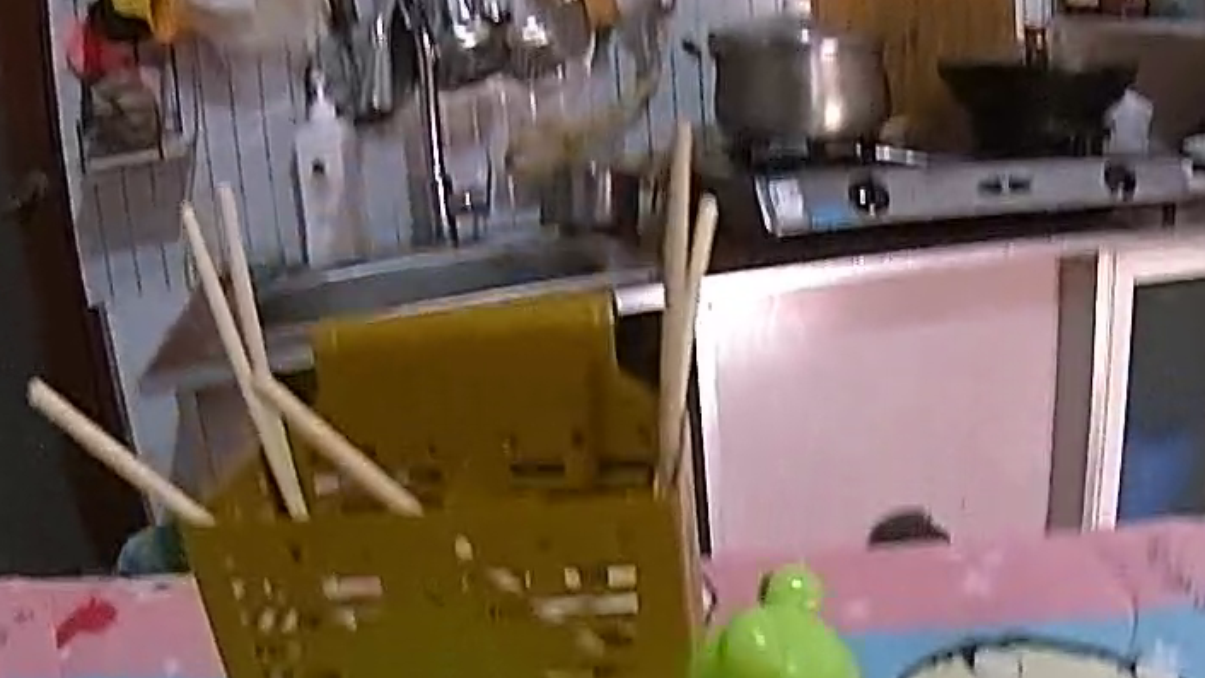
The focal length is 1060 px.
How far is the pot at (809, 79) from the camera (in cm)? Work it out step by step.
True size ≈ 23.4 cm
Edge pixels: (712, 100), (883, 76)
Apparent size = √((883 - 712)² + (100 - 76)²) = 173 px
Depth = focal length × true size / apparent size = 1060 × 23.4 / 173 = 143.4 cm
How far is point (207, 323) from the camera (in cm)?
114.6
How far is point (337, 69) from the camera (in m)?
1.381
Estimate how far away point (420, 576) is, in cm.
28.7
